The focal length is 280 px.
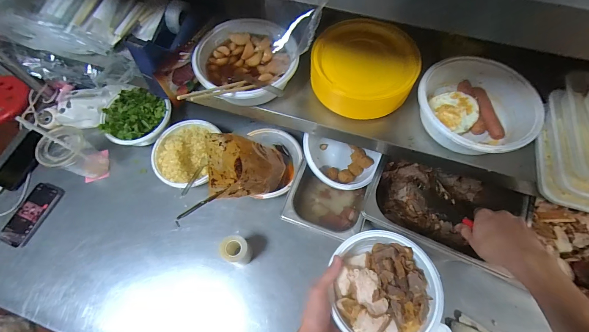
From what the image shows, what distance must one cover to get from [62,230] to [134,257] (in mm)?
191

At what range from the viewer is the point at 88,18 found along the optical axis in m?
0.530

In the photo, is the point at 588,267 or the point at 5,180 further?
the point at 5,180

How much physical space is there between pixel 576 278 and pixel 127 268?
912 millimetres

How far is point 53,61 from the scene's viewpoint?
576mm

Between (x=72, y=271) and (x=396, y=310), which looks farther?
(x=72, y=271)

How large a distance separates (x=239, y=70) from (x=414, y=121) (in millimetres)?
311

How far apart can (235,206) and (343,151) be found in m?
0.287

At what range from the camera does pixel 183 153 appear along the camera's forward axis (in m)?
0.678

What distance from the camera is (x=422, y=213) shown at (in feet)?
2.063

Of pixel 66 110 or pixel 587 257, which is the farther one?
pixel 66 110

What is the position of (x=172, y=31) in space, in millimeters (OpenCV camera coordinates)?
(-203, -224, 465)

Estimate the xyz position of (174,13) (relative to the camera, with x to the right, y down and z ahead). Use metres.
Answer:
(-0.200, -0.254, 0.466)

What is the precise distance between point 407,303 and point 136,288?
1.768 feet

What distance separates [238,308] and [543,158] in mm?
604

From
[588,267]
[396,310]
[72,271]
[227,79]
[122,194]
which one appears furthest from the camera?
[122,194]

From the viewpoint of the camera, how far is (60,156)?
0.631m

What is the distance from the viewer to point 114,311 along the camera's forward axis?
576 millimetres

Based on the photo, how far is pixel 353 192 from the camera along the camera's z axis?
2.130 feet

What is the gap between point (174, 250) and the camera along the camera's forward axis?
25.18 inches

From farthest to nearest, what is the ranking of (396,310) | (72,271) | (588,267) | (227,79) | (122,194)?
(122,194) → (72,271) → (588,267) → (227,79) → (396,310)

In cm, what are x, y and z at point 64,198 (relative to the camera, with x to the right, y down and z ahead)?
(-57.5, 8.1, 69.6)

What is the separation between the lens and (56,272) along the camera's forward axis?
604 mm
